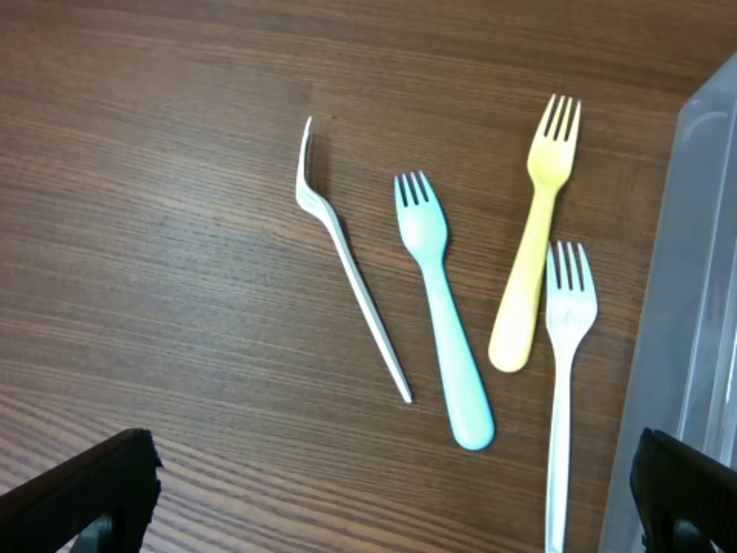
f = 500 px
### If the arm must approach the blue fork at <418, 206> from the side without crossing over the yellow fork at <555, 143> in the image, should it come from the left or right?
left

### Which side of the frame should the arm head for if it wants to avoid the yellow fork at <555, 143>: left or right?
left

### Which side of centre would the thin white fork at <571, 297> appear on in a copy of this photo wrongly mirrored left-to-right twice, right or left?
right

### Viewed from the camera, which direction does the blue fork at <418, 206> move if it trades places with the thin white fork at <571, 297>: left or right?
right

